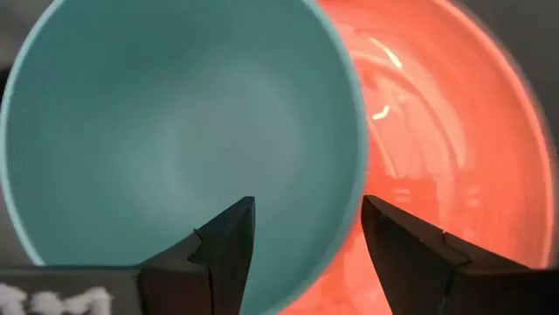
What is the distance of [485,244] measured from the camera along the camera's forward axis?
143mm

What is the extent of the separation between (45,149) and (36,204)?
27 mm

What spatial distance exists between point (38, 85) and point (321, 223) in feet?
0.478

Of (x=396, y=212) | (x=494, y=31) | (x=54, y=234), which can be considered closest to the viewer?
(x=396, y=212)

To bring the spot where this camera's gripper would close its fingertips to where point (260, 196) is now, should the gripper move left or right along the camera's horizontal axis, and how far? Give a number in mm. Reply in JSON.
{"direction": "left", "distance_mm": 22}

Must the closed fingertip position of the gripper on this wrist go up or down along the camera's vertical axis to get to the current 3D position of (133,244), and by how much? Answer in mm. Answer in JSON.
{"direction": "down", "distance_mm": 27}

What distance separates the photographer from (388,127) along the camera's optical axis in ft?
0.543

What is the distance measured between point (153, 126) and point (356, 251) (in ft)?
0.480

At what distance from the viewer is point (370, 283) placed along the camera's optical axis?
0.539 feet

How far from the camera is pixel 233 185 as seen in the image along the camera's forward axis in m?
0.170

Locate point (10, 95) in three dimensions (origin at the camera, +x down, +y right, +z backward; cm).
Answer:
(-2.7, -11.7, -12.1)

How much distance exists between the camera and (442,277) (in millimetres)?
61

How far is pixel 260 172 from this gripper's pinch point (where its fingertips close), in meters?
0.063

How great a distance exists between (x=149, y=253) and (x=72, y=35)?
0.114 metres

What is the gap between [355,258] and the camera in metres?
0.170

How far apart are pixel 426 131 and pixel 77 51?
0.615 ft

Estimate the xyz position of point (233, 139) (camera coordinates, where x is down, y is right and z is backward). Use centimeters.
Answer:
(-1.2, -2.8, -17.1)

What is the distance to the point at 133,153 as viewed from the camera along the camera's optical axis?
6.62 inches

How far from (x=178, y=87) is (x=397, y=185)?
0.473ft

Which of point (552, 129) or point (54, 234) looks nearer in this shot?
point (54, 234)

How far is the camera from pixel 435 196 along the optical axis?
15.7cm

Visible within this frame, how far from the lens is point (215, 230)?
0.073 m

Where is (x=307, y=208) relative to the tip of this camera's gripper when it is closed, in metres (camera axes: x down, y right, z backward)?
(0.007, 0.003, -0.036)

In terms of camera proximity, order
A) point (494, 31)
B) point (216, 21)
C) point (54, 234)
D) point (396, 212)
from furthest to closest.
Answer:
point (494, 31) > point (216, 21) > point (54, 234) > point (396, 212)

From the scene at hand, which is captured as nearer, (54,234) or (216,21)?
(54,234)

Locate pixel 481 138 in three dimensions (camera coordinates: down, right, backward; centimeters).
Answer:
(-1.1, 10.6, -14.8)
